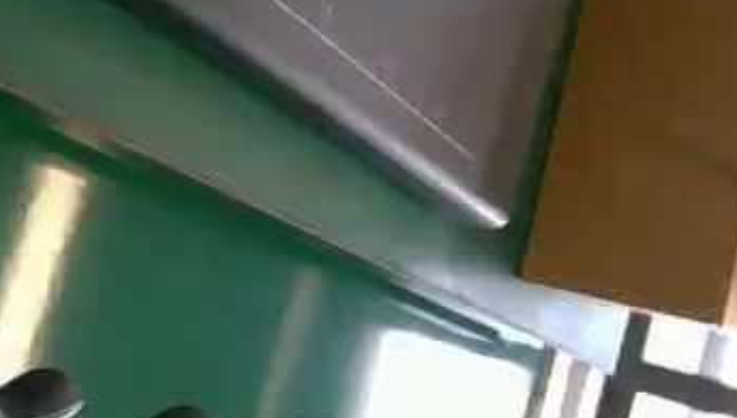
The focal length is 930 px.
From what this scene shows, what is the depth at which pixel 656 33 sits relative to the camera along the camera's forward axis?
2.035ft

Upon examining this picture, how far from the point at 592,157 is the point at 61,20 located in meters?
0.411

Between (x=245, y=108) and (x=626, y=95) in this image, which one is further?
(x=626, y=95)

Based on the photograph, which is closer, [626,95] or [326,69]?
[326,69]

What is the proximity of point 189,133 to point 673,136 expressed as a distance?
1.165 ft

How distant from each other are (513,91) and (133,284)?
22.3cm

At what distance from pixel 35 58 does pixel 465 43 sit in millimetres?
220

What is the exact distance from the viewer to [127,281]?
0.371 m

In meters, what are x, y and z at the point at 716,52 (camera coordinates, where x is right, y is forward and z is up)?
(0.203, 0.601, 0.094)

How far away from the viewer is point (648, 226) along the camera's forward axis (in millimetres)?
603

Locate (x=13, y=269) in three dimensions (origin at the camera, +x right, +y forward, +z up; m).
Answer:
(-0.128, 0.320, -0.022)

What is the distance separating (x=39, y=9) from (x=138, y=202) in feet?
0.343

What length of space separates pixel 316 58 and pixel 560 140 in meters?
0.318

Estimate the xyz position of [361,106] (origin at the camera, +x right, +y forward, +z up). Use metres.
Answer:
(-0.004, 0.383, 0.042)

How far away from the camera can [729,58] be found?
597 mm

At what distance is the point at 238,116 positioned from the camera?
37.3 centimetres

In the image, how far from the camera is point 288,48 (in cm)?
33.7

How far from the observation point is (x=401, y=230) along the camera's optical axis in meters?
0.499

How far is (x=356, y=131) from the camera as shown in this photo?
396mm

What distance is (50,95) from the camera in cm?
29.2
